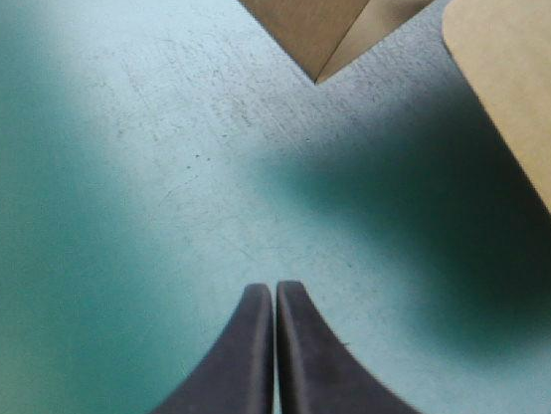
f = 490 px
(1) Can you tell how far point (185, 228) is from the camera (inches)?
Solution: It's about 13.7 in away.
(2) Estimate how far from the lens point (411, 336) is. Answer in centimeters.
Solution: Roughly 28.4 cm from the viewpoint.
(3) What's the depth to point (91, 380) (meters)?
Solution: Point (91, 380) sits about 0.285 m away.
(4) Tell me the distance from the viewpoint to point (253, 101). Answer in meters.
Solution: Roughly 0.435 m.
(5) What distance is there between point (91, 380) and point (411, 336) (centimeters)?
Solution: About 18.3 cm apart.
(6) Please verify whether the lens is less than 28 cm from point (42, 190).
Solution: nope
